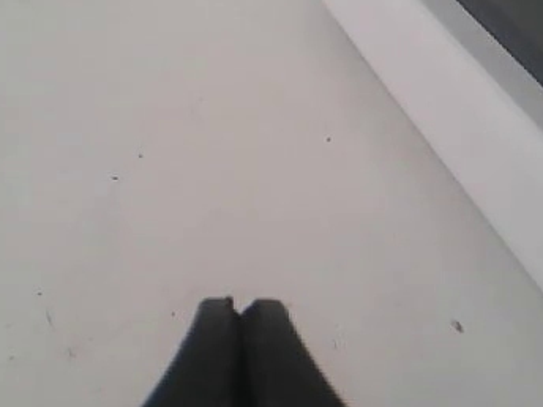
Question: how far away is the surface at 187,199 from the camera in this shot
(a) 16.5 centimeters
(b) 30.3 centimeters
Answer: (b)

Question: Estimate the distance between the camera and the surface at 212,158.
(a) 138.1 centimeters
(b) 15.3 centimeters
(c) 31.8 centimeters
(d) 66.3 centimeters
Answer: (c)

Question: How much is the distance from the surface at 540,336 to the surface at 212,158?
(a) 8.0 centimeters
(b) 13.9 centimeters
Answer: (b)

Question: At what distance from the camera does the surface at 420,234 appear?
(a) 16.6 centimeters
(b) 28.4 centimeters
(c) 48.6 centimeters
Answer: (b)

